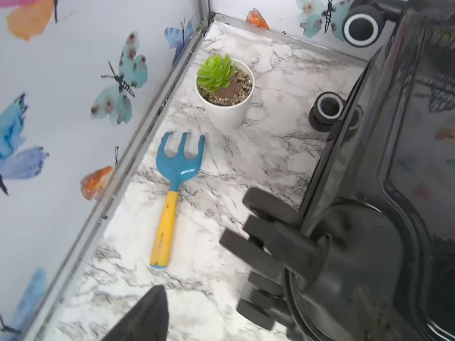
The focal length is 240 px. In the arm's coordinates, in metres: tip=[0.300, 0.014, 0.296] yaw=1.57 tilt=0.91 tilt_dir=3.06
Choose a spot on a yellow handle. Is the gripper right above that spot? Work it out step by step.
Yellow handle: pixel (165, 231)
Spot straight below the gripper: (236, 280)
Error right in the picture ≈ -0.105 m
Error up in the picture ≈ 0.060 m
Picture right, in the arm's axes = (cos(yaw), sin(yaw)) = (cos(1.57), sin(1.57)) = (0.001, 1.000)
Picture up, in the arm's axes = (-sin(yaw), cos(yaw)) = (-1.000, 0.001)
Move = error right * picture right + error up * picture up = -0.105 * (0.001, 1.000) + 0.060 * (-1.000, 0.001) = (-0.060, -0.105) m
New position = tip + move = (0.300, 0.014) + (-0.060, -0.105) = (0.240, -0.091) m
Length of the move = sqrt((-0.060)^2 + (-0.105)^2) = 0.121 m
Lined up (within 0.02 m)? 0.121 >= 0.02, so no
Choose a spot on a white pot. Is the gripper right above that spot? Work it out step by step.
White pot: pixel (225, 117)
Spot straight below the gripper: (236, 280)
Error right in the picture ≈ -0.026 m
Error up in the picture ≈ 0.225 m
Picture right, in the arm's axes = (cos(yaw), sin(yaw)) = (cos(1.57), sin(1.57)) = (0.001, 1.000)
Picture up, in the arm's axes = (-sin(yaw), cos(yaw)) = (-1.000, 0.001)
Move = error right * picture right + error up * picture up = -0.026 * (0.001, 1.000) + 0.225 * (-1.000, 0.001) = (-0.225, -0.026) m
New position = tip + move = (0.300, 0.014) + (-0.225, -0.026) = (0.075, -0.012) m
Length of the move = sqrt((-0.225)^2 + (-0.026)^2) = 0.226 m
Lined up (within 0.02 m)? 0.226 >= 0.02, so no
